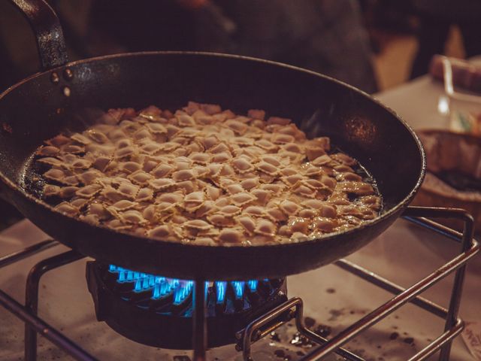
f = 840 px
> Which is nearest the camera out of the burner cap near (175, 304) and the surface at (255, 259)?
The surface at (255, 259)
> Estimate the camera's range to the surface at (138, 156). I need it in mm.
757 millimetres
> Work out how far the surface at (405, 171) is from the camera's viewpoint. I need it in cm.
72.1 centimetres
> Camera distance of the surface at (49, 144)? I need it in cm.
75.4 centimetres
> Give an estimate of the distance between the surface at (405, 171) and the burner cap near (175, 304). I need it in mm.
226 millimetres
